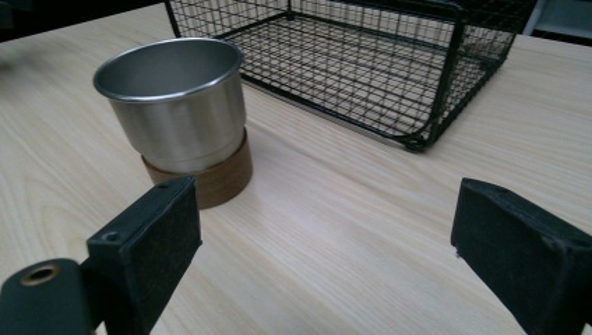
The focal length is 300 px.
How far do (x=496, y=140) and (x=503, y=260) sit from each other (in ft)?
0.685

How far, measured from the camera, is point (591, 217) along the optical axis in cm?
18.5

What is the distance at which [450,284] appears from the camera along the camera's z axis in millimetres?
157

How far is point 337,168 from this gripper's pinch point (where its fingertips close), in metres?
0.114

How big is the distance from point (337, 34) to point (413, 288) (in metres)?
0.368

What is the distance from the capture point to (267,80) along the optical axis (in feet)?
1.069

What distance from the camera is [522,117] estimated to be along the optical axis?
0.265 meters

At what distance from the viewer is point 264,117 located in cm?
27.5

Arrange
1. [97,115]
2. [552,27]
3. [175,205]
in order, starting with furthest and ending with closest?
[552,27]
[97,115]
[175,205]

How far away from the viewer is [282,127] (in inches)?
10.37

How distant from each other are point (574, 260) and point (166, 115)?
0.151 meters

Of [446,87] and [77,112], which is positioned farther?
[77,112]

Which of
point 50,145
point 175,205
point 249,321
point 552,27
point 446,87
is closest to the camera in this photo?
point 175,205

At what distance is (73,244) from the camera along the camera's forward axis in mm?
180

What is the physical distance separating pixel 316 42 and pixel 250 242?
0.313 m

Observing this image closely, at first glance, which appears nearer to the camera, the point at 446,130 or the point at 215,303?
the point at 215,303

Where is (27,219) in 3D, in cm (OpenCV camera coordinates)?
(-17.4, 3.4, 19.5)

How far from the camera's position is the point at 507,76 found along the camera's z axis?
32.4 centimetres

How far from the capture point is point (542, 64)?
342 mm

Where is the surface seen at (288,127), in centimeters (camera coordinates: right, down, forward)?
(-0.6, -3.4, 26.3)

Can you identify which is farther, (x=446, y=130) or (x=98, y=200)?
(x=446, y=130)

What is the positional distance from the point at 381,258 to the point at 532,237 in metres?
0.111

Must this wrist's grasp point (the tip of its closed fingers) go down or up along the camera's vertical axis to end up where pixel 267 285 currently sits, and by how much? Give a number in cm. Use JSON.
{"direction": "down", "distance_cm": 5.5}

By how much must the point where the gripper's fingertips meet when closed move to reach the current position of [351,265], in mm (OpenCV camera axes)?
(22, 47, 53)

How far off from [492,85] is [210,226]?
1.008ft

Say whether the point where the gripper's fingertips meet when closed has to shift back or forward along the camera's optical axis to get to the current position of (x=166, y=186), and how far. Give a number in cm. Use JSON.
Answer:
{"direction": "back", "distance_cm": 2.9}

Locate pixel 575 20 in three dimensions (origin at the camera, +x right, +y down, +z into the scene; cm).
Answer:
(136.2, -71.5, 147.1)
